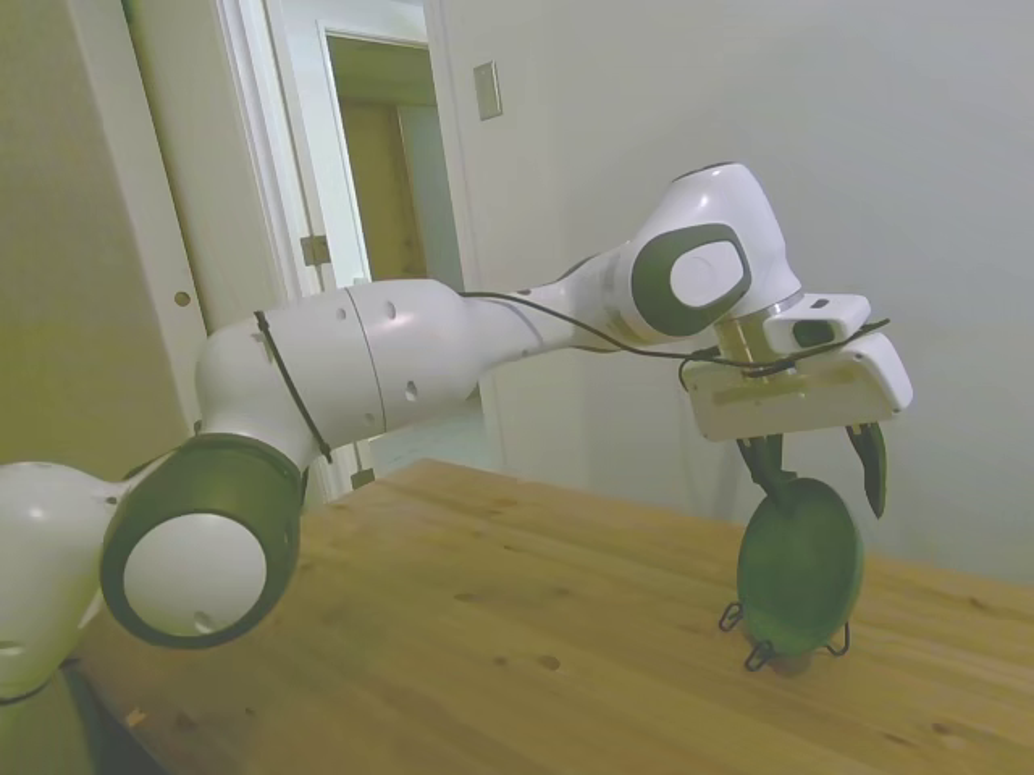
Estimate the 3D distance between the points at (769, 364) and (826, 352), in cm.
5.0
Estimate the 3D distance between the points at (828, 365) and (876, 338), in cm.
4.3
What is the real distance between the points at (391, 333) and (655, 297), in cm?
21.1
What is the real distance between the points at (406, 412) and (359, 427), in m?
0.03
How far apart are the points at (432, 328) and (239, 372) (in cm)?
12.5
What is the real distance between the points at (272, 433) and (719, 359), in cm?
42.7
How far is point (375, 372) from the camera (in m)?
0.44
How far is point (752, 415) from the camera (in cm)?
61.5
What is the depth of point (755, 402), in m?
0.61
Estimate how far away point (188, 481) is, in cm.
35.0
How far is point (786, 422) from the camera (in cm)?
59.3
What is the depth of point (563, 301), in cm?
60.5
